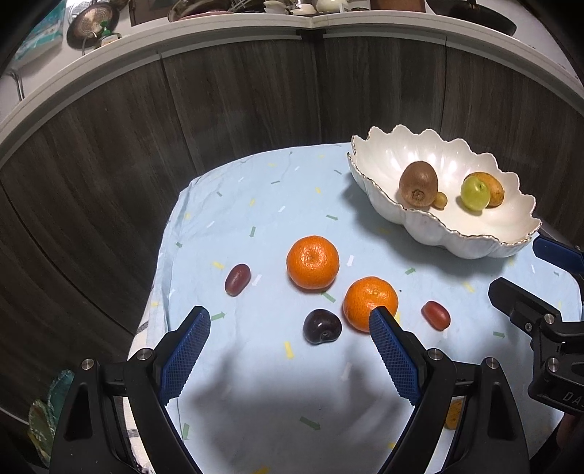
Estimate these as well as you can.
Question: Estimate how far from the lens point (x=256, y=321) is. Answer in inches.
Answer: 7.4in.

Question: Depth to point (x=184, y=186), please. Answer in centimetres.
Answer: 45.5cm.

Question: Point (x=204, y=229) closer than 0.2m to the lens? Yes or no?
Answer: No.

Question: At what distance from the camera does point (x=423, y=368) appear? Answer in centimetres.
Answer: 6.2cm.

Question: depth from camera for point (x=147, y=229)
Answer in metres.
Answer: 0.433m.

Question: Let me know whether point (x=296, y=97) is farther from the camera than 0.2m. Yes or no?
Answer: Yes.

